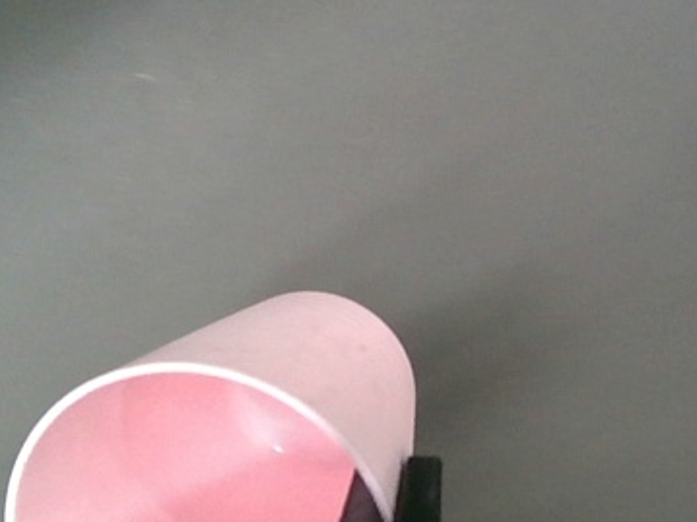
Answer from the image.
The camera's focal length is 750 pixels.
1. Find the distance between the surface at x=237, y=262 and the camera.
595mm
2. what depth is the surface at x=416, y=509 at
137mm
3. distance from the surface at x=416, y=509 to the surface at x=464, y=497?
519mm
